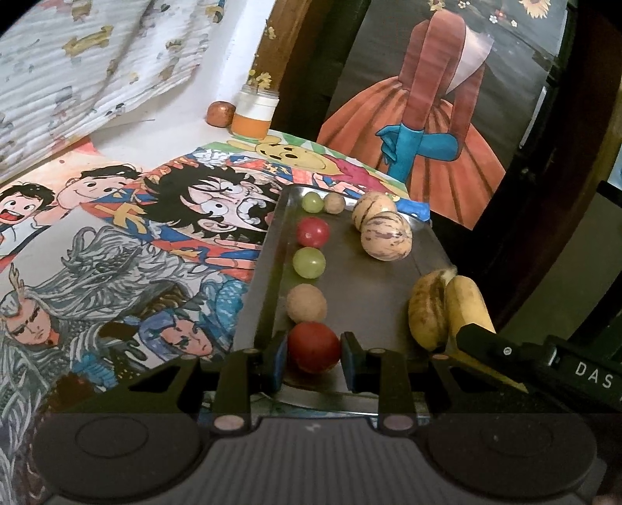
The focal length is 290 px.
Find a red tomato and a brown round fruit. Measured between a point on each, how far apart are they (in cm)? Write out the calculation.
Red tomato: at (314, 348), depth: about 14.3 cm
Brown round fruit: at (305, 302), depth: about 18.1 cm
Gap in the image plane: about 2.0 cm
Depth gap = 18.1 - 14.3 = 3.8 cm
Straight-line distance = sqrt(gap in the image plane^2 + depth gap^2) = sqrt(2.0^2 + 3.8^2) = 4.3 cm
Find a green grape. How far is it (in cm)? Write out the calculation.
Pixel: (310, 262)
Opposite edges: (292, 262), (325, 262)
Apparent size = 325 - 292 = 33 px
Real size: about 2.6 cm
Distance = focal length * real size / apparent size = 290 * 2.6 / 33 = 22.8 cm
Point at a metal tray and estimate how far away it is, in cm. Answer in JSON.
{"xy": [366, 291], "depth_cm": 24.6}
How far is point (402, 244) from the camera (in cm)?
26.7
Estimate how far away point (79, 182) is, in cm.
23.1
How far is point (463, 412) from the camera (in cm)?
5.8
